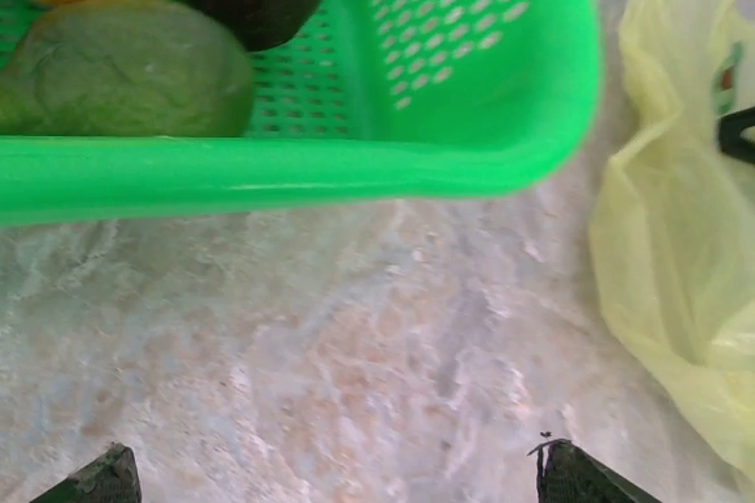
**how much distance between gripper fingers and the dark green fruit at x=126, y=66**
Looks like 12.3 cm.

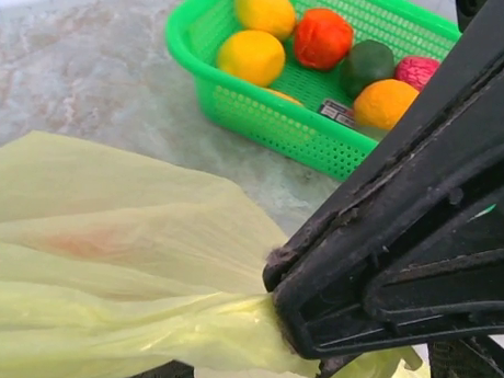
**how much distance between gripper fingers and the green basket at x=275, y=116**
Looks like 31.8 cm.

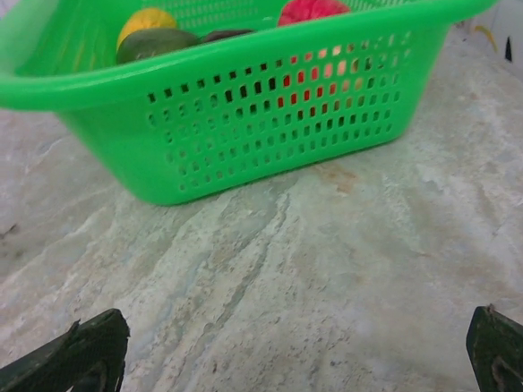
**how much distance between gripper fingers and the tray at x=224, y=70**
Looks like 10.4 cm.

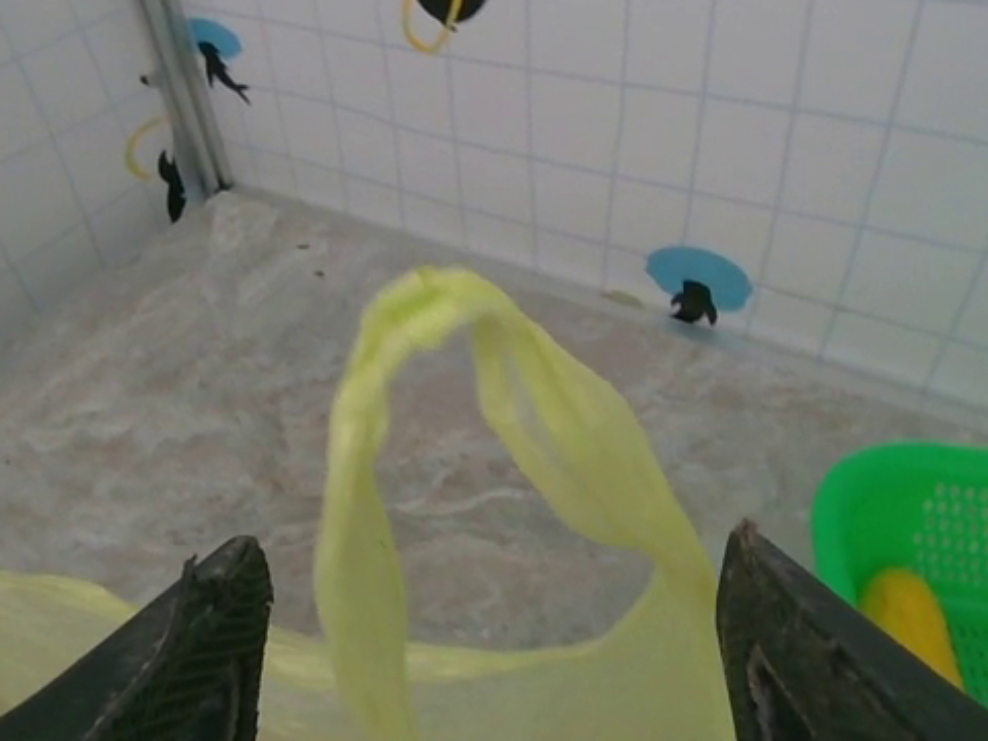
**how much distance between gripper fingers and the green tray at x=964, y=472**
Looks like 42.7 cm.

